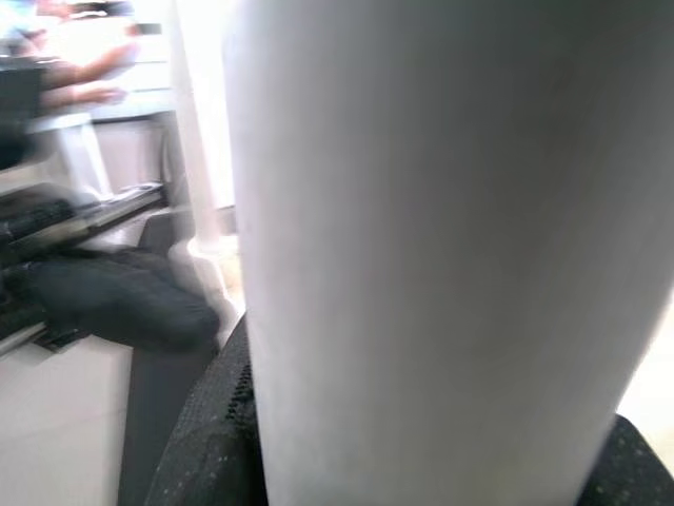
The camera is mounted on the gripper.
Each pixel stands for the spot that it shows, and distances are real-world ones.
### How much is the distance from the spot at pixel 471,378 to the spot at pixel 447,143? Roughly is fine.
0.03 meters.

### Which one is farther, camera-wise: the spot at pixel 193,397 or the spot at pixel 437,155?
The spot at pixel 193,397.

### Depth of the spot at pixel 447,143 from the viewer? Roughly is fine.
0.04 meters.

